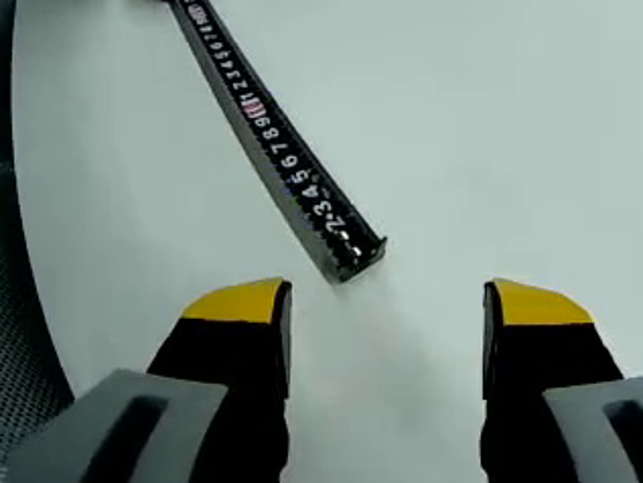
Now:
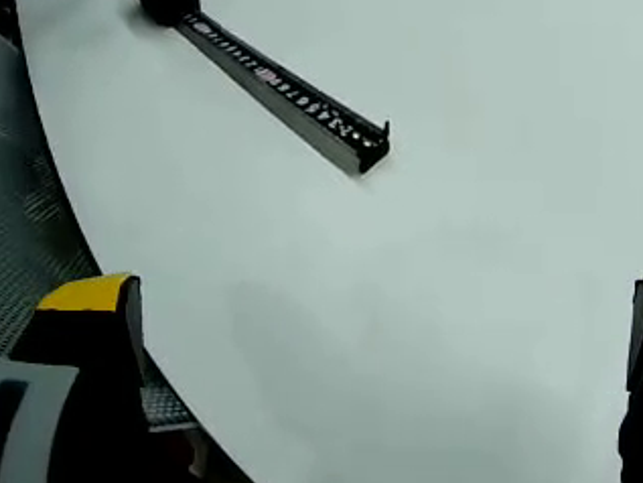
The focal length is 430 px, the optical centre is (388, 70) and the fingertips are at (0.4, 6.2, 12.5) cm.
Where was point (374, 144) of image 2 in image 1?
[364, 253]
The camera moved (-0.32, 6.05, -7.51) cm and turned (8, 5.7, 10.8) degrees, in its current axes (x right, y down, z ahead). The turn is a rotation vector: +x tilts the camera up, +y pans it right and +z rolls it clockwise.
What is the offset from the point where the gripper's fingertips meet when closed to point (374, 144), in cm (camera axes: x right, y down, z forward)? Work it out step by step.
Match in image 1: (364, 253)
Lens distortion: small
With the camera's turn undone = (364, 253) rotated by (-8, -5.7, -10.8) degrees = (361, 336)
Disparity in y = 336 - 144 = 192 px
Pixels from centre = 336 - 70 = 266 px
Depth = (focal length * move down - pixels from centre * move ahead) / disparity = (430 * 6.05 - 266 * (-7.51)) / 192 = (2601.5 - (-1997.66)) / 192 = 4599.16 / 192 = 24.0 cm
Right of the camera = (x - centre x) * depth / focal length = (374 - 388) * 24.0 / 430 = -0.8 cm
Down from the camera = (y - centre y) * depth / focal length = (144 - 70) * 24.0 / 430 = 4.1 cm
From the fingertips = (right, down, depth) - fingertips = (-0.8, 4.1, 24.0) - (0.4, 6.2, 12.5) = (-1.2, -2.1, 11.5) cm
Between the fingers? no
